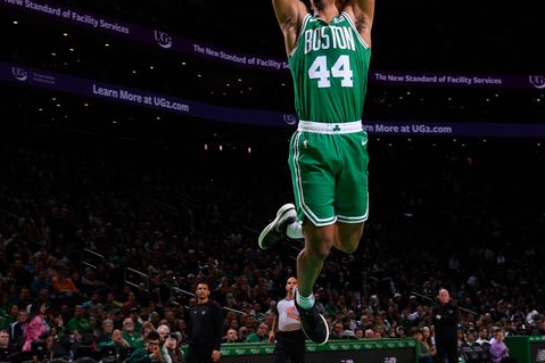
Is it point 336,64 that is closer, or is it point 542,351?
point 336,64

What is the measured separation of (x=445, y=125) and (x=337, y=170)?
3074cm

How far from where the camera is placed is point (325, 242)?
5330mm

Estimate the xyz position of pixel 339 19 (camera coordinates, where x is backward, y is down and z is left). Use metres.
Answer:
(-5.55, -0.94, -0.39)

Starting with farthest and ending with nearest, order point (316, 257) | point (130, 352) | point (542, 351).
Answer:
point (542, 351) > point (130, 352) > point (316, 257)

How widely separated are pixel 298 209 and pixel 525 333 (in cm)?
1903

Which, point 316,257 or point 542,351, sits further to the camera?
point 542,351

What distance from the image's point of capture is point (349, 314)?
20.1 m

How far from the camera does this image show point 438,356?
54.5 ft

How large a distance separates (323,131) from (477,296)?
23.0 m

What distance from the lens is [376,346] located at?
54.9 ft

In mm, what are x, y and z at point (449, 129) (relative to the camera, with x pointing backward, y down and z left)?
(-35521, -1953, -6643)

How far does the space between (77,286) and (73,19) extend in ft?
29.1

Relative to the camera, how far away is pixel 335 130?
5426 mm

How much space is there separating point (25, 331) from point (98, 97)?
13411 mm

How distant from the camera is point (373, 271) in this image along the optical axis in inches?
1050

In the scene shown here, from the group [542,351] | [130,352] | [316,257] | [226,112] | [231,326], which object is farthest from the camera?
[226,112]

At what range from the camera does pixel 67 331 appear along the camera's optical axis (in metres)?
15.5

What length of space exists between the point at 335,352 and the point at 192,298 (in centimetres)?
481

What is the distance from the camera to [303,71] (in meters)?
5.48

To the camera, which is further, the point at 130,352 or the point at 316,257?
the point at 130,352

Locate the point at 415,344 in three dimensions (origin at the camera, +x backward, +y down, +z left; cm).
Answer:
(-1780, 301, -266)

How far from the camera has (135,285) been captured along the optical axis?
20.5m
